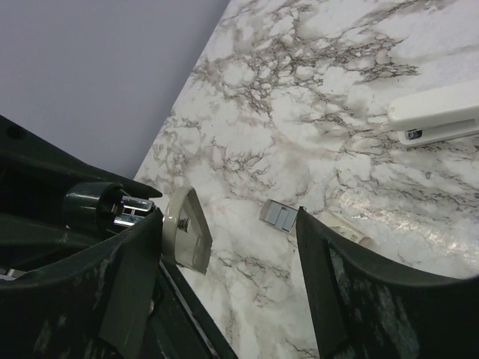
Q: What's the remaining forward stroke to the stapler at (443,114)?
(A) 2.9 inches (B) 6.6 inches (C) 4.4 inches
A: (C)
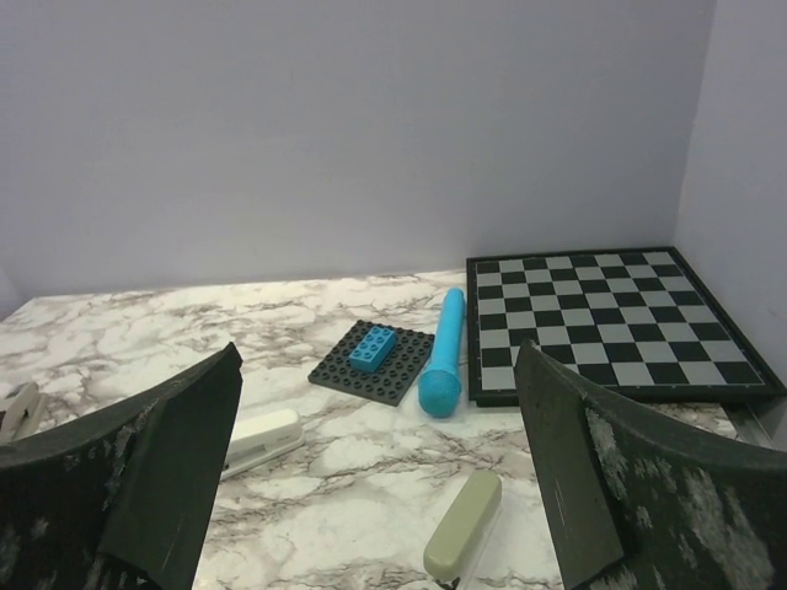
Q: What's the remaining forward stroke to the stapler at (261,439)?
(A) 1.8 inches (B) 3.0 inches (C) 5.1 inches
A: (C)
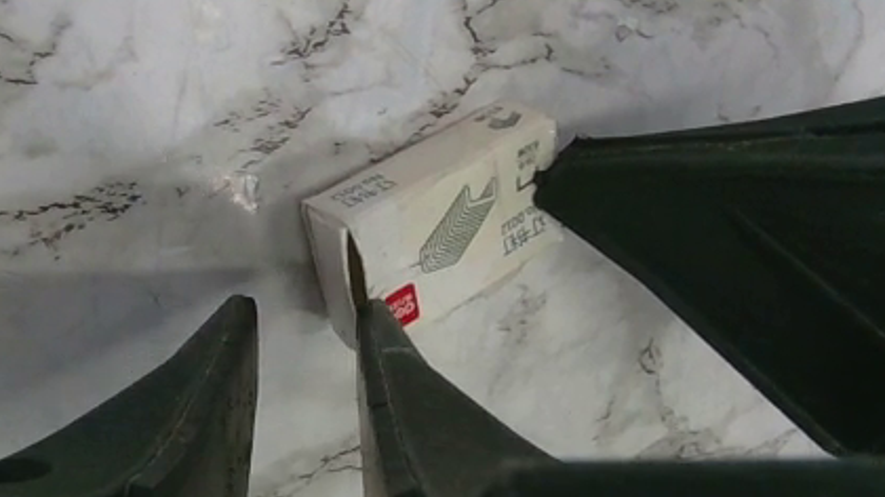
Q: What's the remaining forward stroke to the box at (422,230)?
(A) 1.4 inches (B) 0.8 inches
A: (B)
